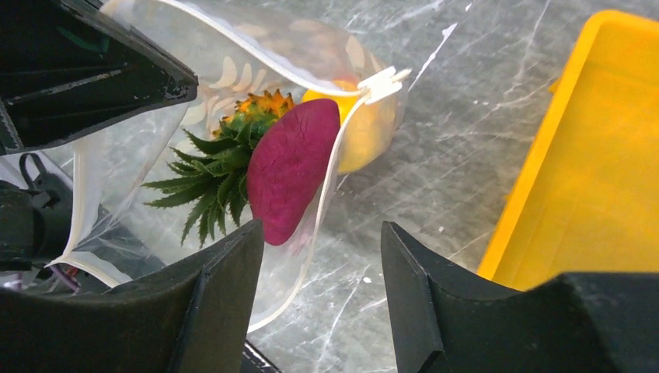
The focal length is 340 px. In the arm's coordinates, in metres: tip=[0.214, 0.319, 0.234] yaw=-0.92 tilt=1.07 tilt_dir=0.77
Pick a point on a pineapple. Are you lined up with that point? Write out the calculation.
Pineapple: at (209, 183)
Where the gripper would land if lowered straight down: (374, 239)
Gap right in the image ~ -0.097 m
Gap up in the image ~ 0.036 m
Image right, in the arm's axes = (cos(yaw), sin(yaw)) = (cos(-0.92), sin(-0.92)) = (0.606, -0.796)
Image up, in the arm's axes = (-sin(yaw), cos(yaw)) = (0.796, 0.606)
Move = gap right * image right + gap up * image up = -0.097 * (0.606, -0.796) + 0.036 * (0.796, 0.606) = (-0.030, 0.099) m
Target = tip + move = (0.214, 0.319) + (-0.030, 0.099) = (0.184, 0.418) m
Distance to move = sqrt((-0.030)**2 + 0.099**2) = 0.103 m
Lined up (within 0.02 m)? 0.103 >= 0.02, so no
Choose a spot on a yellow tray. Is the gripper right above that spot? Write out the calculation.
Yellow tray: at (580, 219)
Where the gripper would land if lowered straight down: (374, 239)
Gap right in the image ~ 0.204 m
Gap up in the image ~ 0.019 m
Image right, in the arm's axes = (cos(yaw), sin(yaw)) = (cos(-0.92), sin(-0.92)) = (0.606, -0.796)
Image up, in the arm's axes = (-sin(yaw), cos(yaw)) = (0.796, 0.606)
Move = gap right * image right + gap up * image up = 0.204 * (0.606, -0.796) + 0.019 * (0.796, 0.606) = (0.139, -0.151) m
Target = tip + move = (0.214, 0.319) + (0.139, -0.151) = (0.353, 0.168) m
Distance to move = sqrt(0.139**2 + (-0.151)**2) = 0.205 m
Lined up (within 0.02 m)? 0.205 >= 0.02, so no
